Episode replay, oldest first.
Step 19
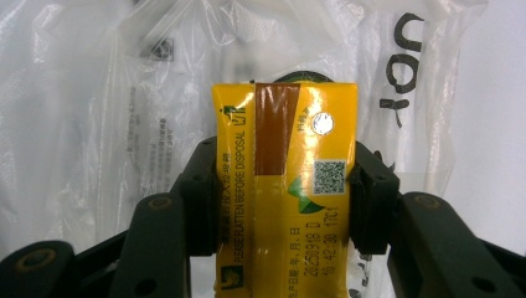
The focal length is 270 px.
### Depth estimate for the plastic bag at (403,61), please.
18.2cm

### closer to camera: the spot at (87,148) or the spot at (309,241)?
the spot at (309,241)

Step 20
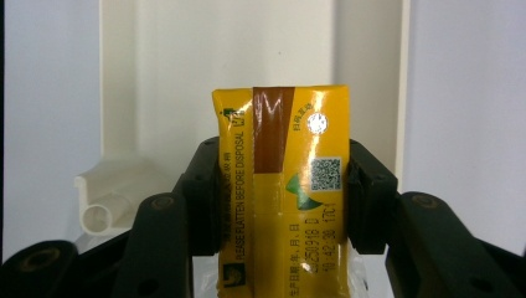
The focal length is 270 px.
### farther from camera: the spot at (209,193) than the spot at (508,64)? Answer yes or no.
no

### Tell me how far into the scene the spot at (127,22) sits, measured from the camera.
22.1cm

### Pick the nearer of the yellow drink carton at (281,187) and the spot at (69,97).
the yellow drink carton at (281,187)

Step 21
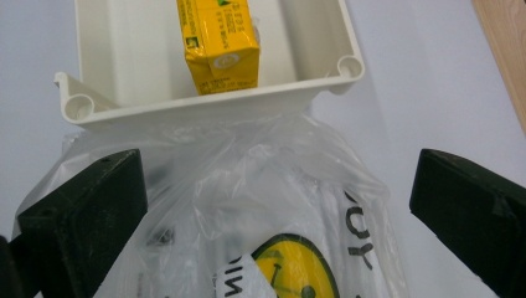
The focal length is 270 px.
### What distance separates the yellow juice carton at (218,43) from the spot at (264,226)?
14.8cm

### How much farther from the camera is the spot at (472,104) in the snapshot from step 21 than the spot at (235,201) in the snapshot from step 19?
18.9cm

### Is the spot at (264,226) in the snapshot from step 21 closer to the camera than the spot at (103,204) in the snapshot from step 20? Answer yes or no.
no

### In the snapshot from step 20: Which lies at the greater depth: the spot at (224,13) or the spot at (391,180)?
the spot at (224,13)

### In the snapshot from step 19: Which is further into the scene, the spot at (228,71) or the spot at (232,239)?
the spot at (228,71)

